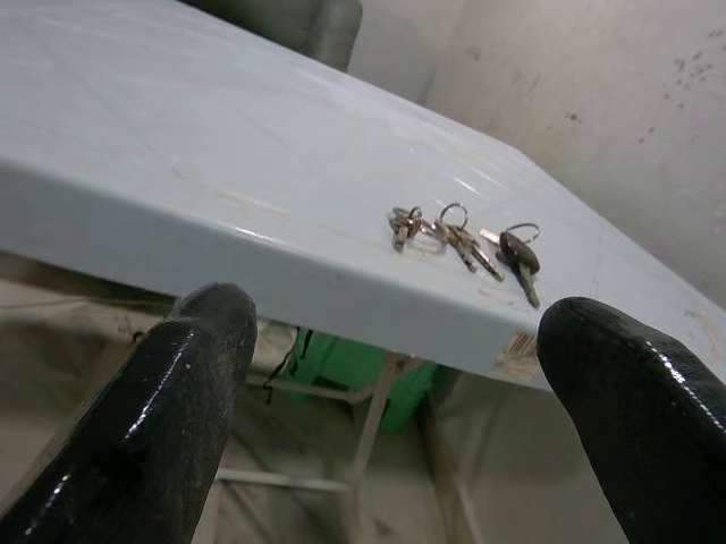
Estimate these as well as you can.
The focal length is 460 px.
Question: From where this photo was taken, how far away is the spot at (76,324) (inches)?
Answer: The depth is 38.9 in.

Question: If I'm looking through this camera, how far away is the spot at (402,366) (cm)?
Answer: 80.8 cm from the camera.

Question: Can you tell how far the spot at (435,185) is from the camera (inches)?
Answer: Looks like 16.8 in.

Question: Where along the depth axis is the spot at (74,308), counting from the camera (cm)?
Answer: 102.3 cm from the camera.

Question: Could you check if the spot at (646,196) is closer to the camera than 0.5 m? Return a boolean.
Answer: false

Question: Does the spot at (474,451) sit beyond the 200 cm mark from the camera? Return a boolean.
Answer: false

